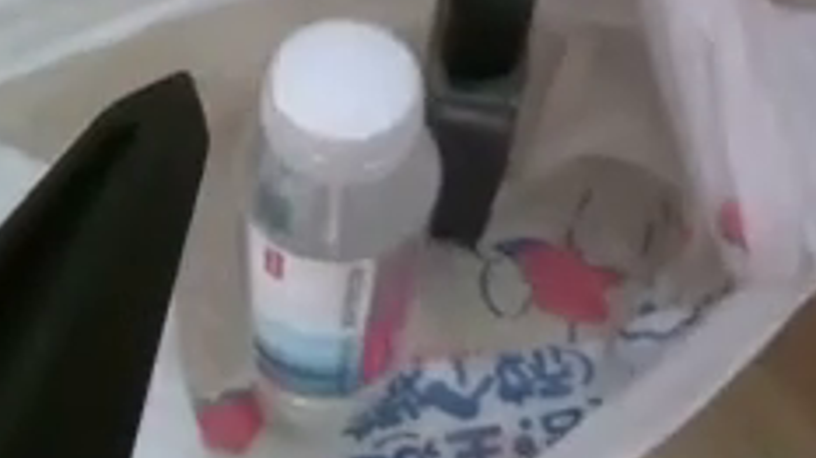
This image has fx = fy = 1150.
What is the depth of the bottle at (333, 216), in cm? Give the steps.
True size ≈ 4.7 cm
Edge pixels: (251, 209), (426, 226)
Size in the image = √((426 − 251)² + (226 − 209)²) = 176 px
Depth = focal length × true size ÷ size in the image = 1150 × 4.7 ÷ 176 = 30.7 cm
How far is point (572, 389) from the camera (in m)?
0.460
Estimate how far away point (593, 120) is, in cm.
52.6
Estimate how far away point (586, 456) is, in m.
0.355
